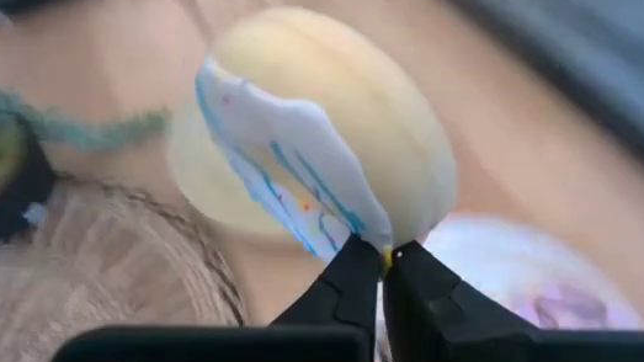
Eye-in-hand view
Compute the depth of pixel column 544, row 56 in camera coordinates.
Approximately 33.4 centimeters.
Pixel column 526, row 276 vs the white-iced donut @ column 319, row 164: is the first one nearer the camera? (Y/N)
N
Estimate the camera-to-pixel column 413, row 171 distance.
9.6 centimeters, roughly.
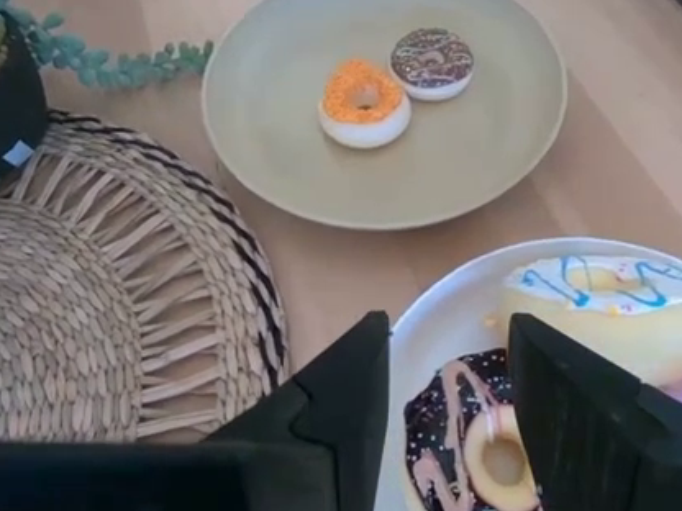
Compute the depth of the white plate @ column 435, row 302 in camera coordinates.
Approximately 22.9 centimeters.
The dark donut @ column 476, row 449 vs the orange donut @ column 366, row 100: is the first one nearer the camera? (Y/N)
Y
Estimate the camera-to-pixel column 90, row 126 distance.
32.5 centimeters, roughly.
